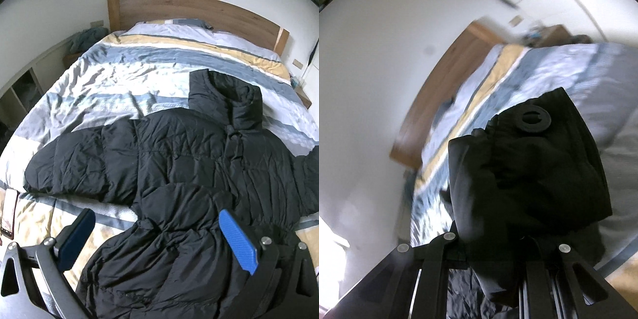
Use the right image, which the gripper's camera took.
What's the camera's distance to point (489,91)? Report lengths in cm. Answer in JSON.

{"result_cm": 106}

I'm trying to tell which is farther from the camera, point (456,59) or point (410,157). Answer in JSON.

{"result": "point (410,157)"}

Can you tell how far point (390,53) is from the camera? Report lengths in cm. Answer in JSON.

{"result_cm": 109}

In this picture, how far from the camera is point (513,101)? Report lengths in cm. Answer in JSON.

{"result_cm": 67}

